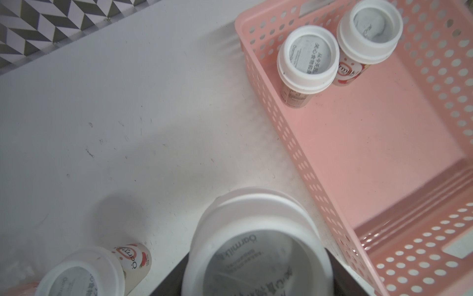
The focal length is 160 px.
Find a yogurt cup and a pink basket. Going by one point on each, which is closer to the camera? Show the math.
Yogurt cup: at (309, 51), depth ≈ 19.6 cm
Pink basket: at (378, 141), depth ≈ 25.4 cm
Comparison: 19.6 < 25.4
Closer: yogurt cup
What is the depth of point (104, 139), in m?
0.25
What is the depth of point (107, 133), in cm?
25.6
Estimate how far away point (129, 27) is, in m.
0.28
